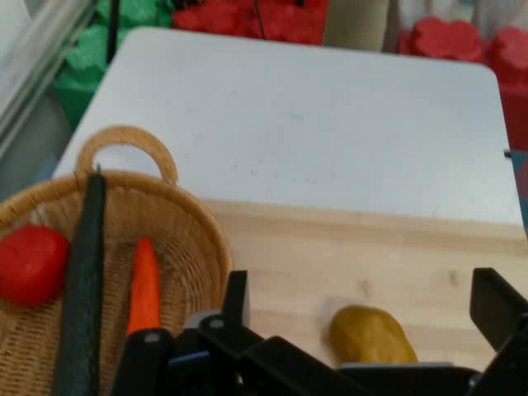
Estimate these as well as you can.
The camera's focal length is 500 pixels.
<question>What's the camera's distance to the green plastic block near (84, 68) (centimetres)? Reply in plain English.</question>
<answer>85.6 cm from the camera.</answer>
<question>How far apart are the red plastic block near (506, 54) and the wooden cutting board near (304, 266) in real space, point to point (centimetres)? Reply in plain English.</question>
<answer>Somewhere around 76.3 cm.</answer>
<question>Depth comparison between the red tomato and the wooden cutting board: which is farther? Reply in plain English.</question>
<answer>The wooden cutting board lies farther out.</answer>
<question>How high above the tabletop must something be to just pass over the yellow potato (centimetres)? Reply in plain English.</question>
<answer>It reaches 5.1 cm.</answer>
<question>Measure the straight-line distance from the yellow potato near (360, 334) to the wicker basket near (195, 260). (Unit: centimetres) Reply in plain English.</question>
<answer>Around 18.7 cm, point to point.</answer>
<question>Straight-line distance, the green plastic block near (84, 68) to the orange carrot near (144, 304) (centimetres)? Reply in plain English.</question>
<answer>Close to 53.4 cm.</answer>
